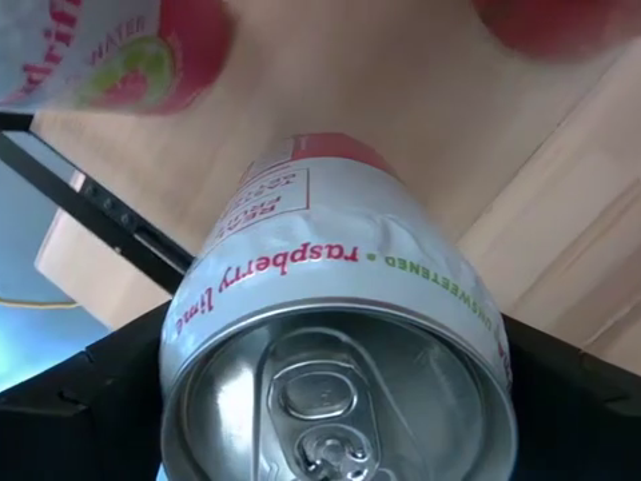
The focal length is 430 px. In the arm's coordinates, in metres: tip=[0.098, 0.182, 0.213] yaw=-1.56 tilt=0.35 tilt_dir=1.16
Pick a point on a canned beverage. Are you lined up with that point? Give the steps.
Canned beverage: at (337, 365)
Going straight down, the gripper lands at: (321, 319)
Error right in the picture ≈ 0.011 m
Error up in the picture ≈ 0.006 m, ignoring height (the point only appears below the landing spot because of the viewpoint)
Picture right, in the arm's axes = (cos(yaw), sin(yaw)) = (cos(-1.56), sin(-1.56)) = (0.011, -1.000)
Picture up, in the arm's axes = (-sin(yaw), cos(yaw)) = (1.000, 0.011)
Move = error right · picture right + error up · picture up = 0.011 · (0.011, -1.000) + 0.006 · (1.000, 0.011) = (0.006, -0.011) m
New position = tip + move = (0.098, 0.182) + (0.006, -0.011) = (0.104, 0.171) m
Length of the move = √(0.006² + (-0.011)²) = 0.013 m
Lined up (within 0.02 m)? 0.013 < 0.02, so yes
